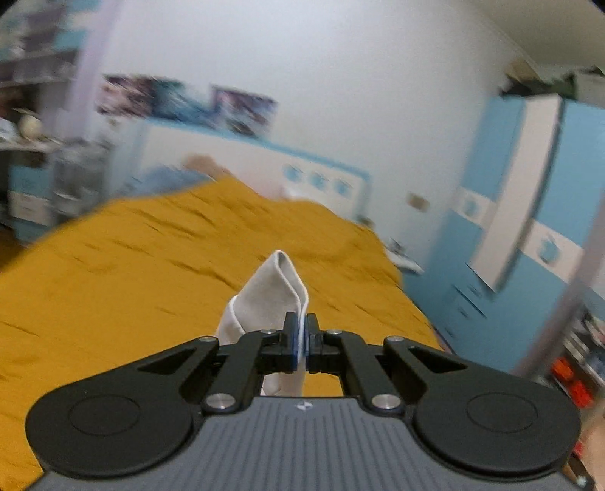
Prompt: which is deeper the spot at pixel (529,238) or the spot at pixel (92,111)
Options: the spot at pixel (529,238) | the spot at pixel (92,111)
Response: the spot at pixel (92,111)

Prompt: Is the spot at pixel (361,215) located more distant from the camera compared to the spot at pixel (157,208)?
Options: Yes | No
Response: Yes

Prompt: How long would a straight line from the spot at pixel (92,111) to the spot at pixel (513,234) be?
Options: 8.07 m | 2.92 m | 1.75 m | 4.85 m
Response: 2.92 m

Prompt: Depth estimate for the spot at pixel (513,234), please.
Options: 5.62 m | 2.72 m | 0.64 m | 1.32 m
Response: 1.32 m

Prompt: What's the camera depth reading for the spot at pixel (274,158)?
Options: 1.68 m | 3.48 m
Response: 1.68 m

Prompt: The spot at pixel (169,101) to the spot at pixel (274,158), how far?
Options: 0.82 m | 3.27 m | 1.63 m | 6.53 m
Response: 0.82 m

